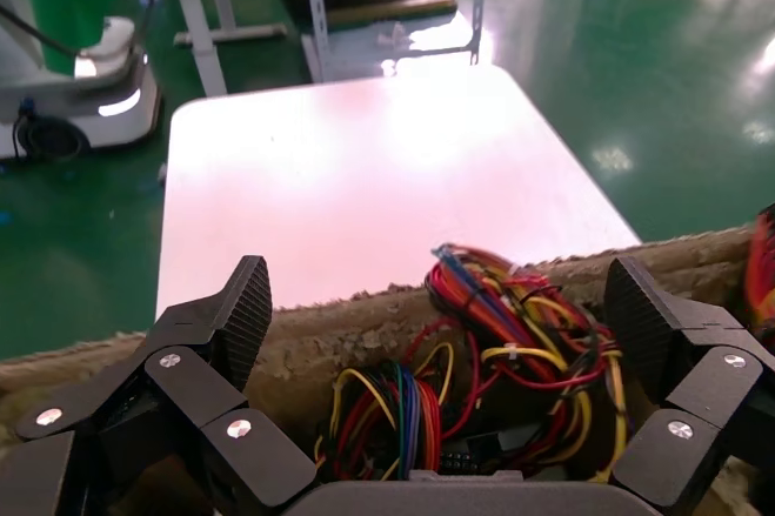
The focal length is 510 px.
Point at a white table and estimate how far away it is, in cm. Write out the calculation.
Pixel: (372, 175)
Endpoints: (164, 215), (573, 154)
Size in the image = √((573 − 164)² + (215 − 154)²) = 414 px
Actual size ≈ 57.9 cm
Distance from the camera = focal length × actual size / size in the image = 510 × 57.9 / 414 = 71.3 cm
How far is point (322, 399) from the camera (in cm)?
26.5
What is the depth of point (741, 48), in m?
2.27
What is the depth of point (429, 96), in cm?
86.0
